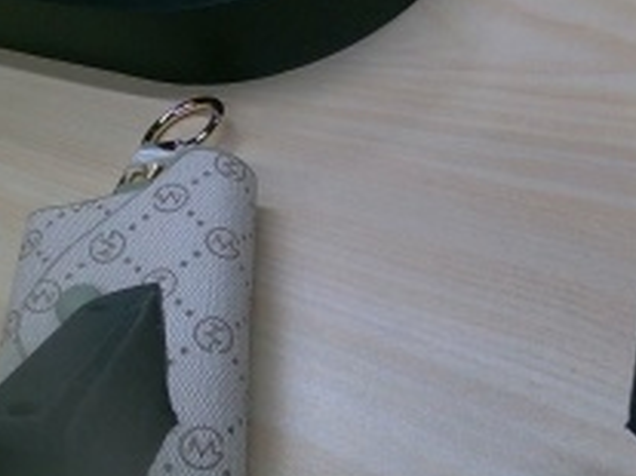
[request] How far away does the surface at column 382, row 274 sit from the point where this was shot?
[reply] The camera is 16.6 centimeters from the surface at column 382, row 274.
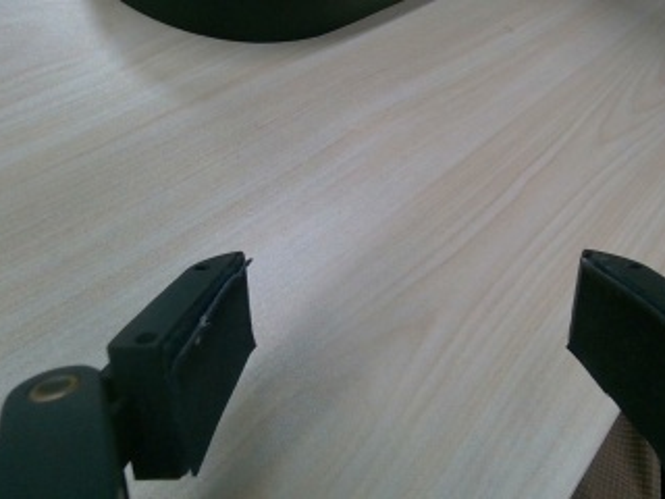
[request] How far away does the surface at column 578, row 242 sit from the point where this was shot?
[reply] The camera is 18.4 centimeters from the surface at column 578, row 242.
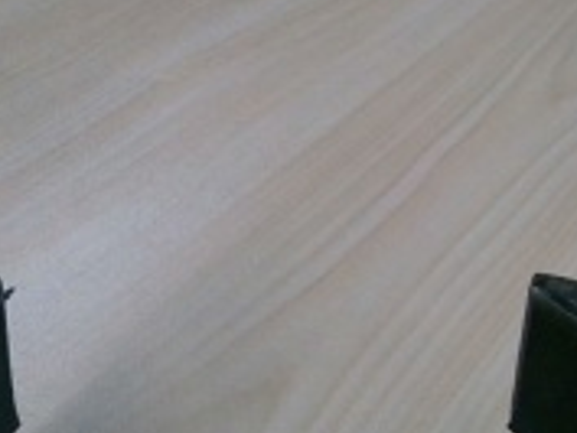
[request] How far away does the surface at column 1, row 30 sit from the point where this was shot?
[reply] The camera is 17.6 centimeters from the surface at column 1, row 30.
